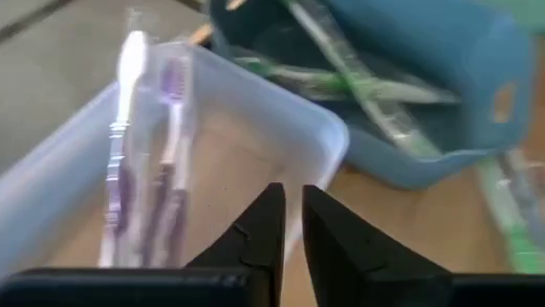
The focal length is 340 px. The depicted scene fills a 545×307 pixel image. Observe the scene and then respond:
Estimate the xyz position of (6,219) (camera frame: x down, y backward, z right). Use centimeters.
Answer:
(3.1, -15.6, -12.6)

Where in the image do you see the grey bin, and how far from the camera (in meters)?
(428, 71), 0.298 meters

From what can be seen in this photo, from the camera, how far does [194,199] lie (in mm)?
216

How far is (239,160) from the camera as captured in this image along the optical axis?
0.787ft

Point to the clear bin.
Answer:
(51,196)

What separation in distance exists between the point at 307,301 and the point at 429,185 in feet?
0.381

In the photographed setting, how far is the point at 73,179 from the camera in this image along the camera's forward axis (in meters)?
0.187

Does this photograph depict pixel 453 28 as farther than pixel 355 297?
Yes

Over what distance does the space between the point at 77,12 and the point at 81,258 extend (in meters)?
1.741

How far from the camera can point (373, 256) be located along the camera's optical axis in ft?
0.209

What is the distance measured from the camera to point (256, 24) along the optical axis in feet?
0.927

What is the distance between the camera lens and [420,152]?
0.788ft

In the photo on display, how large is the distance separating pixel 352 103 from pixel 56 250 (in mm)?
223

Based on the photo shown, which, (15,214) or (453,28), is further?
(453,28)

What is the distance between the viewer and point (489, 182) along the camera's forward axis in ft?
0.830

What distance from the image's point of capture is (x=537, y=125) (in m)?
0.305

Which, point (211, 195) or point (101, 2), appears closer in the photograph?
point (211, 195)

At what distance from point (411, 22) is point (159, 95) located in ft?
0.700

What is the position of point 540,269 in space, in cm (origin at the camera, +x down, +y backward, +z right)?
(7.5, -22.5, 17.4)
